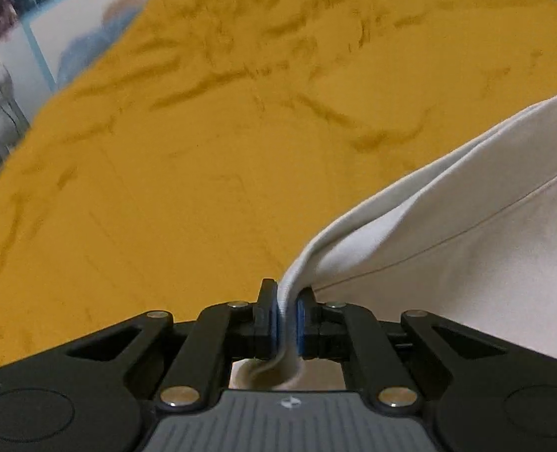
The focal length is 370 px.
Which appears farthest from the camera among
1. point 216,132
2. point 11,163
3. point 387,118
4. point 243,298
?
point 11,163

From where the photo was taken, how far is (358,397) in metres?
0.063

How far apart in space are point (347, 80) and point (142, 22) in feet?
2.910

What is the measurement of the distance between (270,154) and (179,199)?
11.4 cm

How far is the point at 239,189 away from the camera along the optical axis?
38.2cm

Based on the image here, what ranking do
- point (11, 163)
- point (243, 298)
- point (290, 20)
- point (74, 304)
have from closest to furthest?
point (243, 298)
point (74, 304)
point (11, 163)
point (290, 20)

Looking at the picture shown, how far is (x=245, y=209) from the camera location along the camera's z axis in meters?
0.354

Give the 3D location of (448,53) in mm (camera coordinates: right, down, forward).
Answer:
(245, -245, 451)

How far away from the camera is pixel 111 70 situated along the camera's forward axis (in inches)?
35.90

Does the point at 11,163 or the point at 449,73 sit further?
the point at 11,163

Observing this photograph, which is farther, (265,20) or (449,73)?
(265,20)

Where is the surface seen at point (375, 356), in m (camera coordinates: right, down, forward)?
(0.021, 0.029, 0.077)

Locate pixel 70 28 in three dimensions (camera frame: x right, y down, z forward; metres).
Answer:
(-0.931, -0.853, 1.280)

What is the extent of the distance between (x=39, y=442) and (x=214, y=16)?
1.174 m

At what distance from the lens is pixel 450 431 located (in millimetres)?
50

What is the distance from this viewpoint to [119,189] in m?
0.482

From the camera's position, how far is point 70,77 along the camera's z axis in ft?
3.214

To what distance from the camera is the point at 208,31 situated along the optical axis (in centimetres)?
97.4

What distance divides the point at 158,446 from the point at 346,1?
1.014m

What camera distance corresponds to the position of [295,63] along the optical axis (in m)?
0.599

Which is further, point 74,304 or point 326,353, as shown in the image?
point 74,304

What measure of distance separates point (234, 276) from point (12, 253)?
1.353 feet

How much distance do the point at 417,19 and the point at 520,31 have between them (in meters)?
0.216
